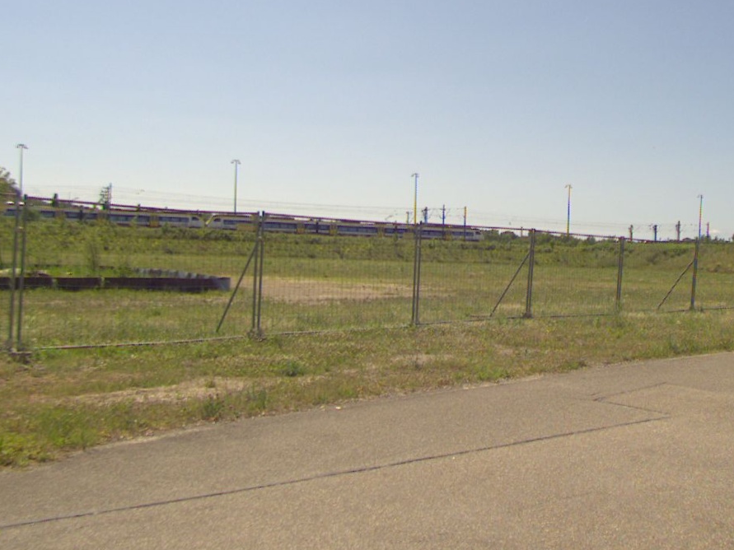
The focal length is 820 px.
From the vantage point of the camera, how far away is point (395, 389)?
8.28m

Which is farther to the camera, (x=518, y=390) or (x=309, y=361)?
(x=309, y=361)

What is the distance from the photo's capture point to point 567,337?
13.6 m

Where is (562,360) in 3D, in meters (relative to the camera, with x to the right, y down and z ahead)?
(2.56, 1.07, 10.50)

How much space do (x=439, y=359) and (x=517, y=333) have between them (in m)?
4.37

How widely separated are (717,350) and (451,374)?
5.24 meters

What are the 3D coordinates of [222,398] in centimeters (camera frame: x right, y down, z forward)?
(-126, 105, 741)

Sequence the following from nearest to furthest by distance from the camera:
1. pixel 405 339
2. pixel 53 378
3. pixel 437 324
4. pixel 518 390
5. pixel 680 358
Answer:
1. pixel 518 390
2. pixel 53 378
3. pixel 680 358
4. pixel 405 339
5. pixel 437 324

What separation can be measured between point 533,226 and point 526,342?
16.2 ft

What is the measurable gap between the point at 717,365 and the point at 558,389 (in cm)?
340

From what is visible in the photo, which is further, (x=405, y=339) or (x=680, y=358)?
(x=405, y=339)

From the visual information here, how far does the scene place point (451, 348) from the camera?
1171 cm

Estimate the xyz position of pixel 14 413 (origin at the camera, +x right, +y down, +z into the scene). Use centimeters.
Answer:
(-290, 110, 705)

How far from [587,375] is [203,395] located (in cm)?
444

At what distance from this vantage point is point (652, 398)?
8077 mm

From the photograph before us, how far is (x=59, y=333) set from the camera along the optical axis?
12327mm

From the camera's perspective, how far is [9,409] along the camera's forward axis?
720 cm

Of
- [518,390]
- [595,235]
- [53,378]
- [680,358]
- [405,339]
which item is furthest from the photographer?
[595,235]

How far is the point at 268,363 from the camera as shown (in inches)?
387

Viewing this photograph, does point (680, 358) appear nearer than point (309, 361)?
No

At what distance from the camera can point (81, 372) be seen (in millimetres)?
8907

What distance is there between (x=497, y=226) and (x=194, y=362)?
790cm

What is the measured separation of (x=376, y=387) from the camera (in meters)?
8.26
